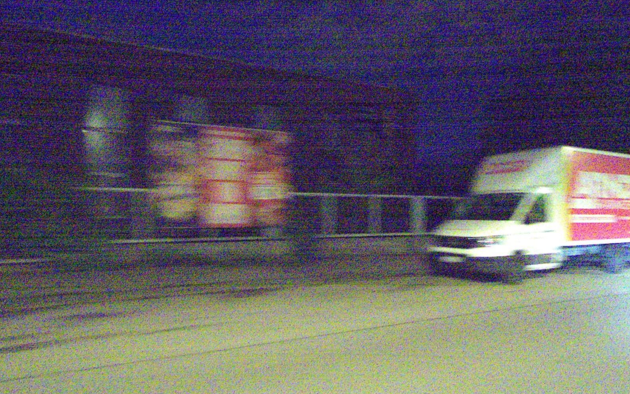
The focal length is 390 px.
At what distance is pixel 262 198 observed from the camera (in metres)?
10.8

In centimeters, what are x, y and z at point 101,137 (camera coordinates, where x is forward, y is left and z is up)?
(1462, 817, 216)

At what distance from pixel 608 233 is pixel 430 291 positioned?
22.3ft

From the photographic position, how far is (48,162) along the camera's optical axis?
13.7m

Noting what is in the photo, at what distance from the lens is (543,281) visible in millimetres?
9166

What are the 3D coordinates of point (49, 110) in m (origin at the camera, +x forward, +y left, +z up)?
(13.79, 9.62, 3.02)

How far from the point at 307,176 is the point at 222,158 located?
8.59 metres

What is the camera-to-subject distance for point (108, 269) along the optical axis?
819 centimetres

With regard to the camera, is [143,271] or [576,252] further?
[576,252]

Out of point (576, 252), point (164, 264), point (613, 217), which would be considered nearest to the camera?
point (164, 264)

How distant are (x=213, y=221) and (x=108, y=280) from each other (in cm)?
334

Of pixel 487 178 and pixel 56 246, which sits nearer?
pixel 56 246

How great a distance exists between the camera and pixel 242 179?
1049 centimetres

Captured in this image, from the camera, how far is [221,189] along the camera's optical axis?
10226 millimetres

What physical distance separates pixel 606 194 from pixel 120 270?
12516 mm

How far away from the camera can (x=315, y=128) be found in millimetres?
18746

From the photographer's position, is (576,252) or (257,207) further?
(576,252)

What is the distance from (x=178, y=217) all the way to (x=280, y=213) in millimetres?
2803

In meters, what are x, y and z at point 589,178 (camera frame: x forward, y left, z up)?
(10.66, -7.20, 0.46)

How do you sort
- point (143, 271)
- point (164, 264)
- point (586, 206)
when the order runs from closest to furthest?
point (143, 271), point (164, 264), point (586, 206)

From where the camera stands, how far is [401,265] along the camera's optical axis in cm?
1043

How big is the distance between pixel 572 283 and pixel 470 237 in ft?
7.94

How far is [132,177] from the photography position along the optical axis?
1502 centimetres
